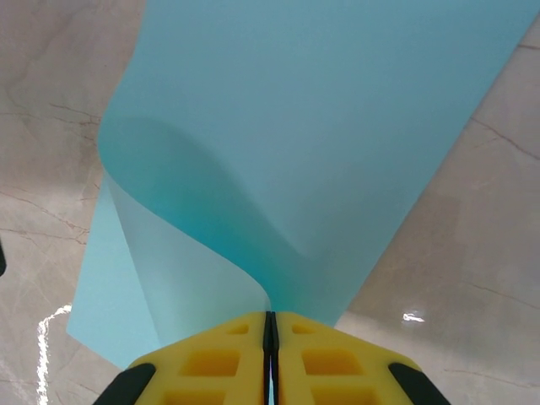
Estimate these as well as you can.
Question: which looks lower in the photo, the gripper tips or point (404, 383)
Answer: point (404, 383)

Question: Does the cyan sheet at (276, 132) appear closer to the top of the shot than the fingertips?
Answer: yes

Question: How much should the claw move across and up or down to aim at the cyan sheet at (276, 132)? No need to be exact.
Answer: right by 0 centimetres, up by 5 centimetres

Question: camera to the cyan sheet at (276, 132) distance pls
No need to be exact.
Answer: approx. 10 centimetres

